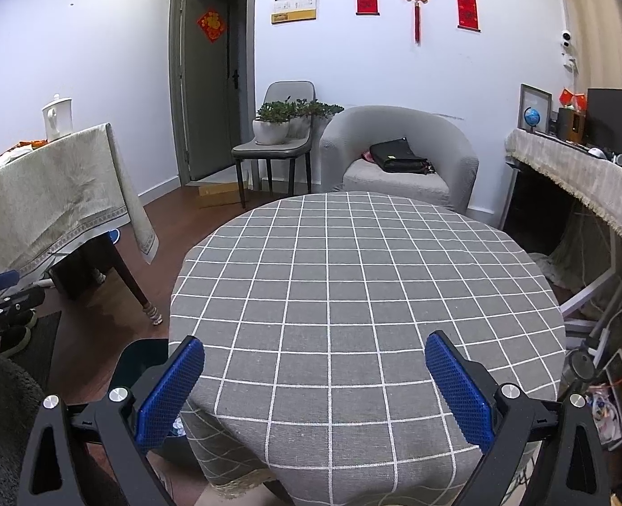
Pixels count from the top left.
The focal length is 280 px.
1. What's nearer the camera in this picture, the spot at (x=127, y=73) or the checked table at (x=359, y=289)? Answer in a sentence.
Measured from the camera, the closer of the spot at (x=127, y=73) and the checked table at (x=359, y=289) is the checked table at (x=359, y=289).
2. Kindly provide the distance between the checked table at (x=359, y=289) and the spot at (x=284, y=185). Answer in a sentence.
Between the checked table at (x=359, y=289) and the spot at (x=284, y=185), the distance is 1.80 m.
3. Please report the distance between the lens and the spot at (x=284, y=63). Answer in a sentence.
The camera is separated from the spot at (x=284, y=63) by 1.54 m.
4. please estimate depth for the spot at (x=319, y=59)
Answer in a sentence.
The camera sees the spot at (x=319, y=59) at a depth of 1.46 m.
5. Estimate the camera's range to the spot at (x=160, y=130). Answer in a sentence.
In camera coordinates, the spot at (x=160, y=130) has a depth of 1.96 m.
